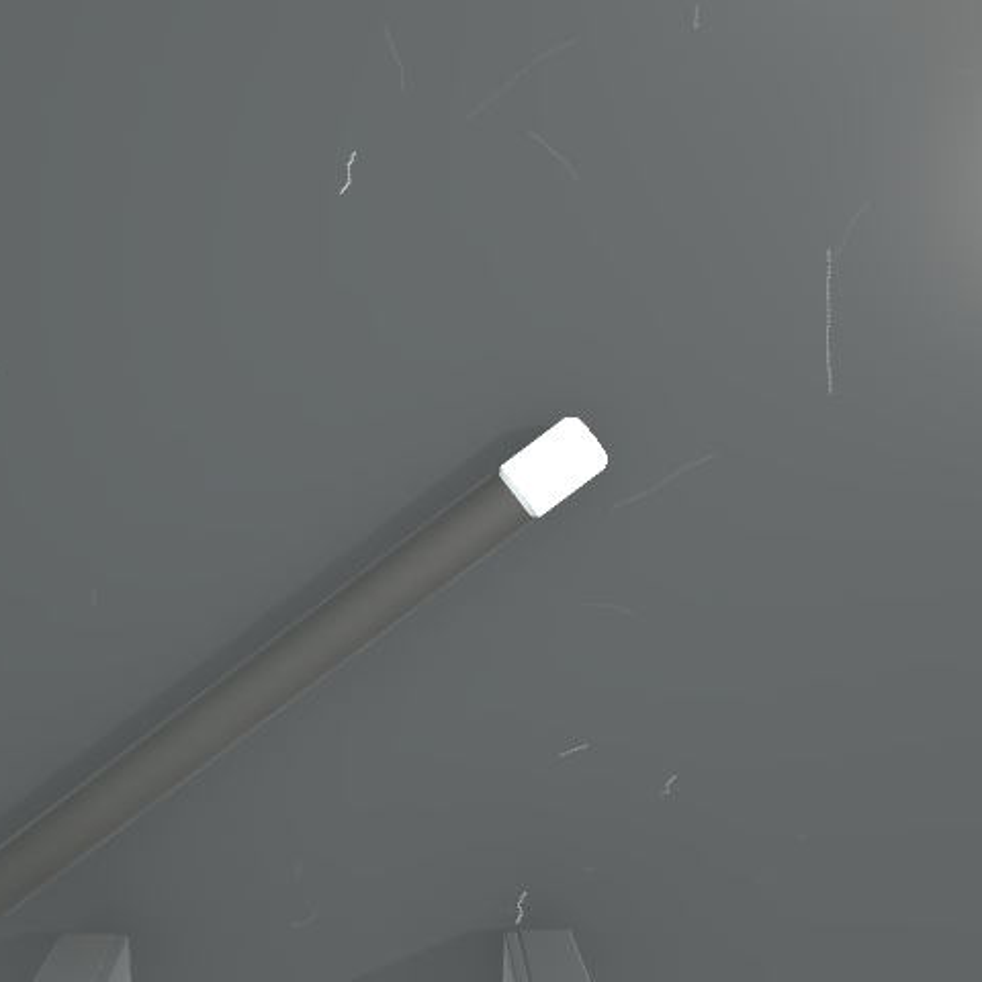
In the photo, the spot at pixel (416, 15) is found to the right of the gripper.
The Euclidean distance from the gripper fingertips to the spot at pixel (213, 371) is 9.7 cm.
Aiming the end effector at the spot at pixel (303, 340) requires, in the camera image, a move up.
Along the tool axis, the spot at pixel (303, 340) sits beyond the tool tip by 0.5 cm.
